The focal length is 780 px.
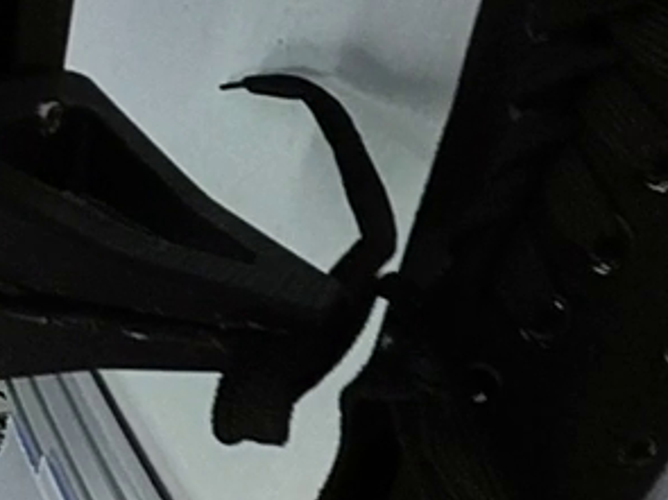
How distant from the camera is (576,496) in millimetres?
128

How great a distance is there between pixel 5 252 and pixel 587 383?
0.094m

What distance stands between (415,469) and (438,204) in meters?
0.061

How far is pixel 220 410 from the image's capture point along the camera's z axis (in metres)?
0.116

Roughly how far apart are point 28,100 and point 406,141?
11.6cm

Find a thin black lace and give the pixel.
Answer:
(367, 204)

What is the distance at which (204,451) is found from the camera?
300 mm

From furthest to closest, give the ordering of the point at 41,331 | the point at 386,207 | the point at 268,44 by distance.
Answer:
the point at 268,44
the point at 386,207
the point at 41,331

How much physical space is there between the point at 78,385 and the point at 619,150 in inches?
12.34

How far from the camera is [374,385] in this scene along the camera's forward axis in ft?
0.445

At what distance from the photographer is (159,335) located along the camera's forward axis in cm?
11.2

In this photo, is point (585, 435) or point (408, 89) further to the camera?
point (408, 89)

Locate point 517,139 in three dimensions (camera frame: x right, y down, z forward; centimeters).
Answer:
(3.3, -1.9, 13.5)

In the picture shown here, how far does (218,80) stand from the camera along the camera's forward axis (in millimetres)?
290

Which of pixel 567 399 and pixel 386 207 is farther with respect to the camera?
pixel 386 207

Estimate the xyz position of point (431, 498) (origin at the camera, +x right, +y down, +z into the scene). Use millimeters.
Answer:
(17, 43, 128)

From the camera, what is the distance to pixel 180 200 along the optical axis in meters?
0.134

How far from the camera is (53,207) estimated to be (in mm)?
106
